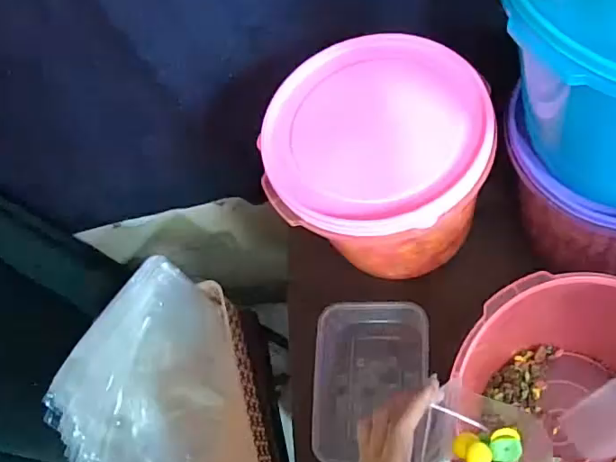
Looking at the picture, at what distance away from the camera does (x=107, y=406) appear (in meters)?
0.67

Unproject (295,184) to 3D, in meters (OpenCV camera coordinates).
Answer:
(-0.011, -0.040, 0.483)

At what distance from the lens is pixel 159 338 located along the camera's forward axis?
689 mm

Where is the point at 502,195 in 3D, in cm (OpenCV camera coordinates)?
(21.0, -4.2, 58.0)

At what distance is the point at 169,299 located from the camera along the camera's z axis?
2.273 ft

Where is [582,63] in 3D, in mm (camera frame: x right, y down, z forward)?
(146, -99, 272)

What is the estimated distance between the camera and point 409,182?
1.488 ft

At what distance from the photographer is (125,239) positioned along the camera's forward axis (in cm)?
101.7

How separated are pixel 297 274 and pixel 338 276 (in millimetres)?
52

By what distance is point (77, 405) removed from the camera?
65.8 cm

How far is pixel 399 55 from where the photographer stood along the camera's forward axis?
0.50m

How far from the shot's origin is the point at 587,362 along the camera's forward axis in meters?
0.52

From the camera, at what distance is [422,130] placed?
1.520 feet
